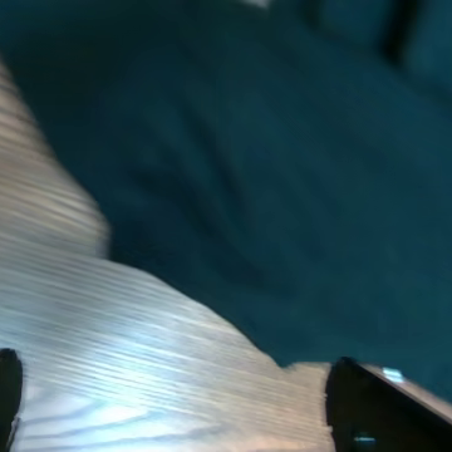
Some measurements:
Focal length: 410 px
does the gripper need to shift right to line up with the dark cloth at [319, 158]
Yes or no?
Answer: Yes
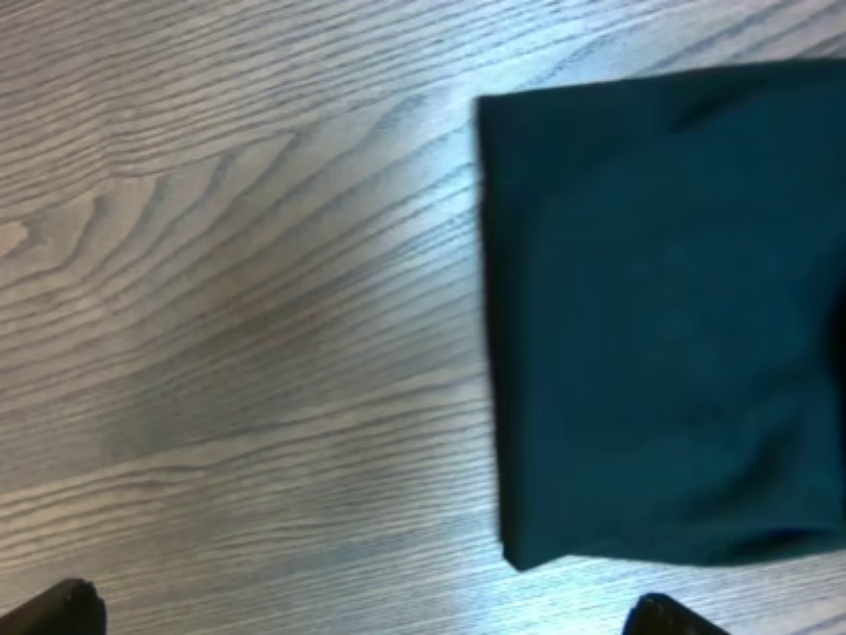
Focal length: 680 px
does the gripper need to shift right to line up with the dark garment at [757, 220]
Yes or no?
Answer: Yes
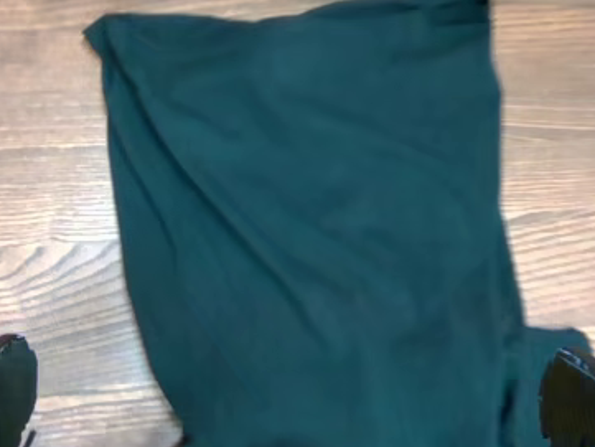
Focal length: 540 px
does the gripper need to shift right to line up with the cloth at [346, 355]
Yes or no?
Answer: Yes
